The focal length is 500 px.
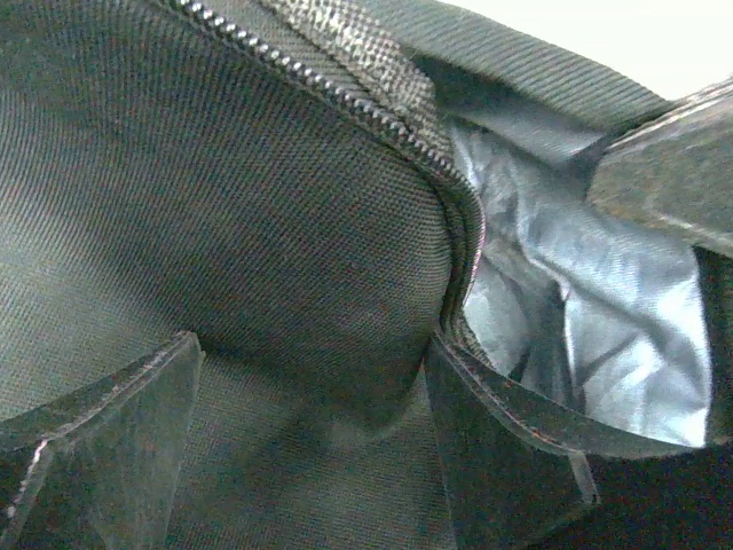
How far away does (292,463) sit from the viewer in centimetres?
15.4

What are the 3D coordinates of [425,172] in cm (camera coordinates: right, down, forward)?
(1.3, -2.4, 11.5)

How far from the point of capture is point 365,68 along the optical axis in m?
0.106

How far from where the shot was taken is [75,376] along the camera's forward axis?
129 mm

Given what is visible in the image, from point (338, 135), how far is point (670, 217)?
7.1 cm

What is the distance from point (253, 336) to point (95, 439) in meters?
0.064

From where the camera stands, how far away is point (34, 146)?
116 mm

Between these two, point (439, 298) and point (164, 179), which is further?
point (439, 298)

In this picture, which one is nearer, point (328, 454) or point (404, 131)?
point (404, 131)

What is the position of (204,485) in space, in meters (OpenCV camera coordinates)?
(-0.049, 0.063, 0.145)

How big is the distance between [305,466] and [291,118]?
0.349 ft

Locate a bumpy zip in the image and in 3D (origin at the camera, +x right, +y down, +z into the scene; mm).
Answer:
(348, 97), at (-4, -37, 103)

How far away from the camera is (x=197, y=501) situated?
0.144m

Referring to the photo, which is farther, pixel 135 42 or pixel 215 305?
pixel 215 305

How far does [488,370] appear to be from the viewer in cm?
11.1

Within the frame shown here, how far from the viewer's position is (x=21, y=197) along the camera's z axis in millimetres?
119

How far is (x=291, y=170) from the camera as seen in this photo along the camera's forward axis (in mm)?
114

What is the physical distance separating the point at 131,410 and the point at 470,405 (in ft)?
0.215
